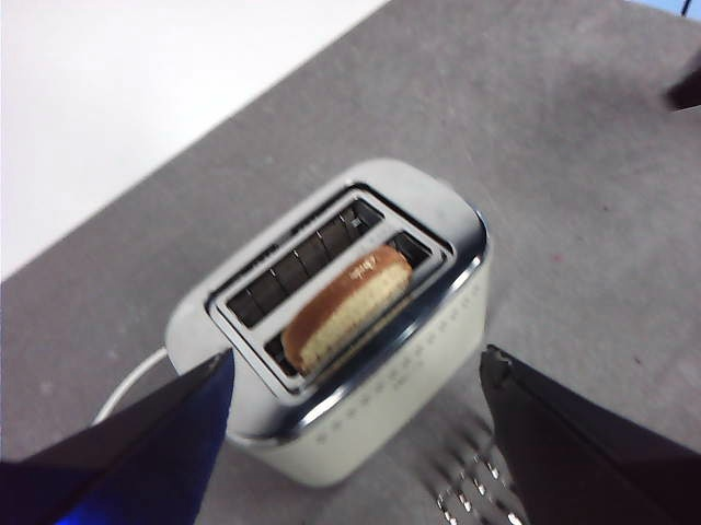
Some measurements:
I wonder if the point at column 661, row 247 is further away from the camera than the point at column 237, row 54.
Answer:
No
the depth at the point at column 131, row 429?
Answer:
Around 0.089 meters.
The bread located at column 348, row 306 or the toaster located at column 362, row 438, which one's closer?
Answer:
The bread sits closer.
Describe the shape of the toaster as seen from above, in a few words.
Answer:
Rounded rectangle
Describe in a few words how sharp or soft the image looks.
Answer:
Slightly soft and grainy
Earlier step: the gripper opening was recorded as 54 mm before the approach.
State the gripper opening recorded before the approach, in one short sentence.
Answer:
The gripper opening was recorded as 54 mm.
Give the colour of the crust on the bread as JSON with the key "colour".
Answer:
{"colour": "brown"}
